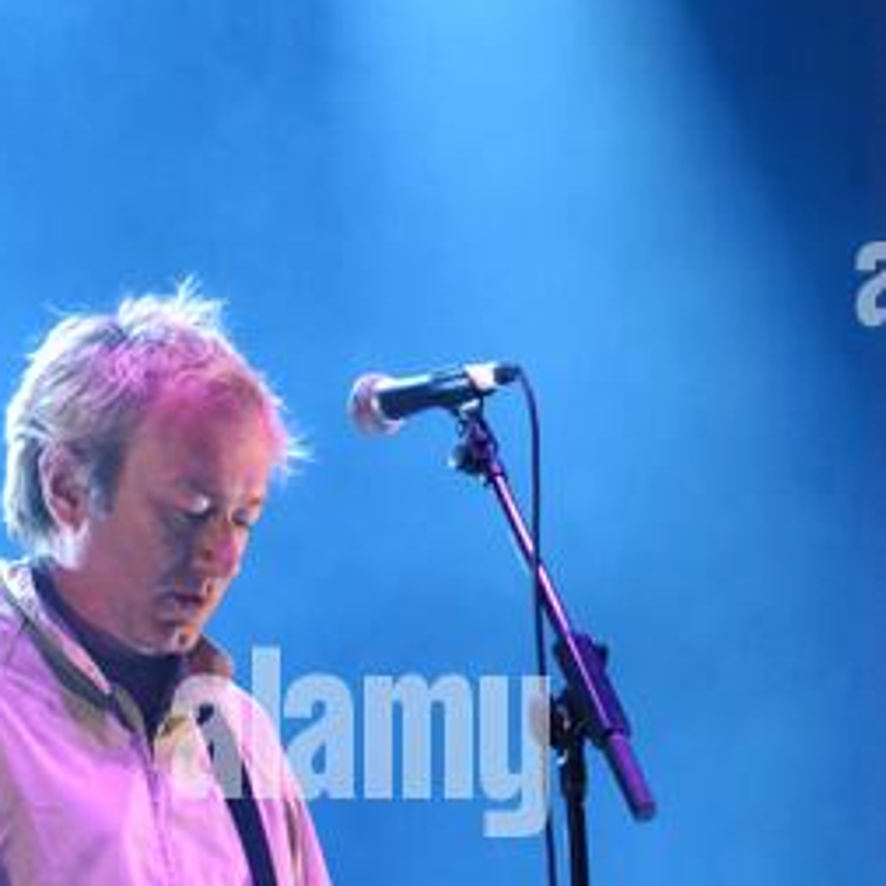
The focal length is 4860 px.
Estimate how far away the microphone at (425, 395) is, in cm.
521.9
